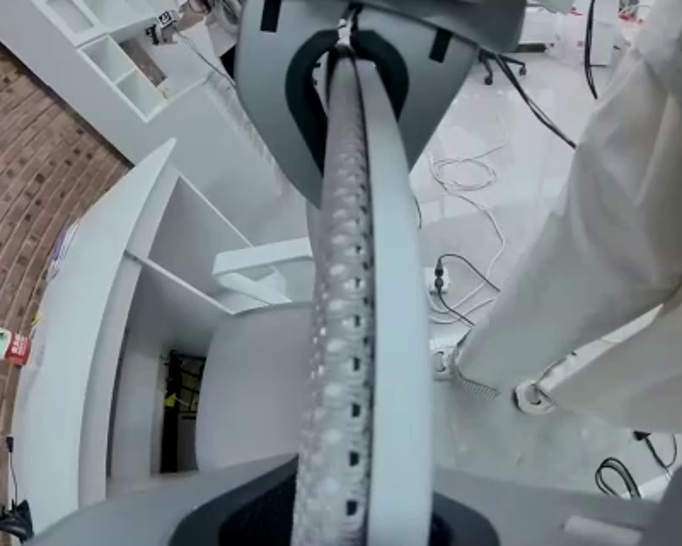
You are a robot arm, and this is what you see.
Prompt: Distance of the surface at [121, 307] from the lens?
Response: 40 centimeters, roughly.

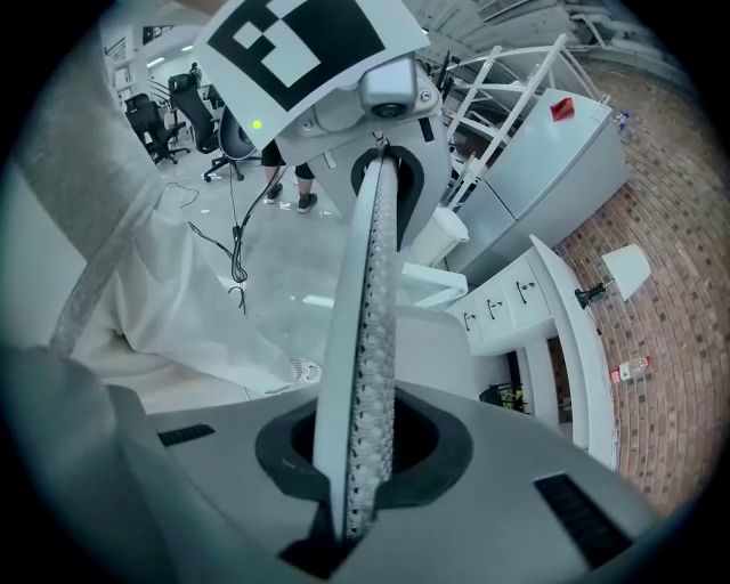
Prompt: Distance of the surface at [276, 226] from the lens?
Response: 110 centimeters, roughly.

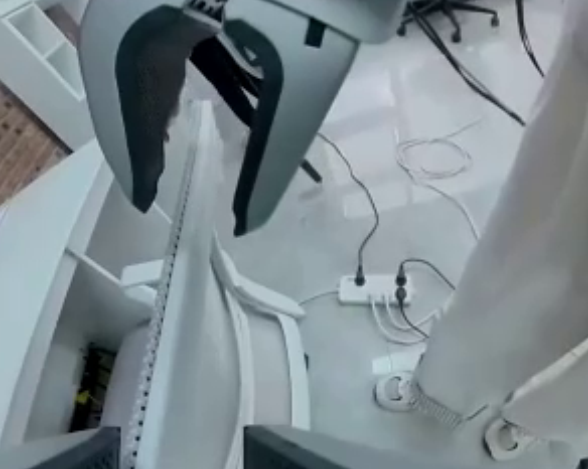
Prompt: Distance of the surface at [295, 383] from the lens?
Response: 51 centimeters, roughly.

